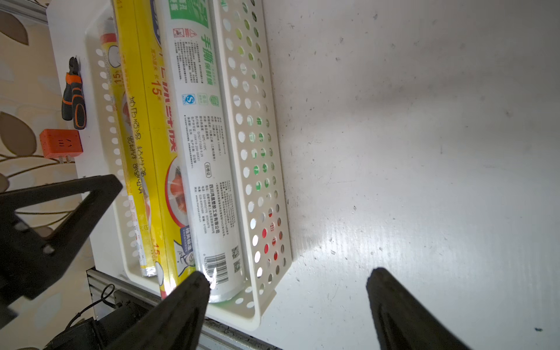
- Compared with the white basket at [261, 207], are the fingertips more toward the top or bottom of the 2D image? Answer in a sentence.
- The fingertips are closer to the bottom edge than the white basket at [261, 207].
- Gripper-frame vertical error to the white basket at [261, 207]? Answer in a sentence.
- The gripper should go 1.0 inches down.
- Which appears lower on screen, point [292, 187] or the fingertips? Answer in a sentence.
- In the image, the fingertips appear lower than point [292, 187].
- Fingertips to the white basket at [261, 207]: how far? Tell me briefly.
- About 3.9 inches.
